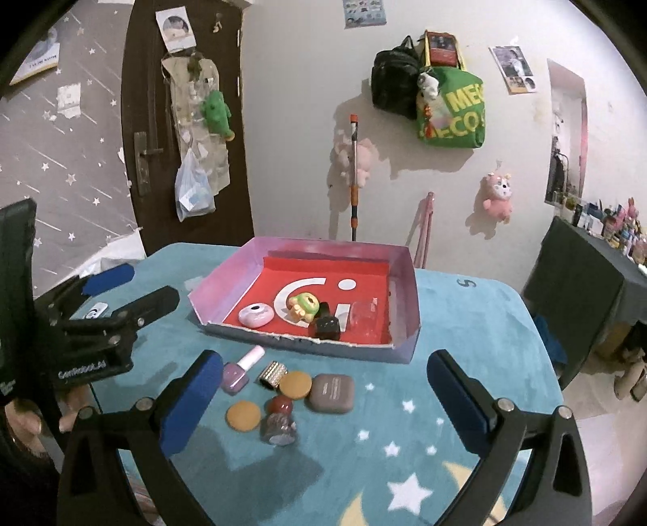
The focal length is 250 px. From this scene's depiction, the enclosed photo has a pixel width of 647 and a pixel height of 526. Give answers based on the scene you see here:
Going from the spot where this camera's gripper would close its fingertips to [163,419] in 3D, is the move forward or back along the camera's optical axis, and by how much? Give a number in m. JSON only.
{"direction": "back", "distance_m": 0.073}

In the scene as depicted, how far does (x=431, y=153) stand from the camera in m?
1.023

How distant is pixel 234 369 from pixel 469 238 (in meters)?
1.326

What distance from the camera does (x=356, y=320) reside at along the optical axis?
377 millimetres

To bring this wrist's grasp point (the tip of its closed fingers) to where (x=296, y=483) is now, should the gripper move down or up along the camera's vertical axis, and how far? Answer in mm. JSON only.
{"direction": "down", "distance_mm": 156}

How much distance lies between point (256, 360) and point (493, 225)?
52.82 inches

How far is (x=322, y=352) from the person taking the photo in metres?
0.313

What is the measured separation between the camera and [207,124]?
91.1 cm

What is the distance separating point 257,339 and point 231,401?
0.312 ft

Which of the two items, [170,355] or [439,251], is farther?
[439,251]

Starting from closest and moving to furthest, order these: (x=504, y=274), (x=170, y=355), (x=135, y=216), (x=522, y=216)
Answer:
(x=170, y=355), (x=135, y=216), (x=522, y=216), (x=504, y=274)

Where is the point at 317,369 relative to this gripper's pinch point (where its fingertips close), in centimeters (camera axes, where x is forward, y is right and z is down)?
(17.3, -1.0, 7.6)

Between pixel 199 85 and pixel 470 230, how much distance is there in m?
1.560

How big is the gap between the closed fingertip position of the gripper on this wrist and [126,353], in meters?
0.119

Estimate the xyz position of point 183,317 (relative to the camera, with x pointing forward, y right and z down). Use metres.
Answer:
(0.386, -0.249, 0.065)

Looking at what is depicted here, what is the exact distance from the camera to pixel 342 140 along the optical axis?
1.124 m

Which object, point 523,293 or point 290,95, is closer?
point 290,95

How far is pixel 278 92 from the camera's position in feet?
3.428

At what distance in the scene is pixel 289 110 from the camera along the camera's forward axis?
1.099 m

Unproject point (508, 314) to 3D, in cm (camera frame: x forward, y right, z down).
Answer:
(36.2, 33.8, 6.2)

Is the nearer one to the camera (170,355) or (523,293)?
(170,355)

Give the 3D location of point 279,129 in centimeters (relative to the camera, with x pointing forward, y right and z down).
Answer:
(117.8, -24.8, -83.9)

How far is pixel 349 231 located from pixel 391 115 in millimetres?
692

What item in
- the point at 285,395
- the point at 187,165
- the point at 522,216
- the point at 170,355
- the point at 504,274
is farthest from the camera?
the point at 504,274

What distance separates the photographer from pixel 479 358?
0.957 ft

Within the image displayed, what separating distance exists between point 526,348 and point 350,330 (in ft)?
0.969

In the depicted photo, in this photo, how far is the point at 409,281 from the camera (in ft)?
1.284
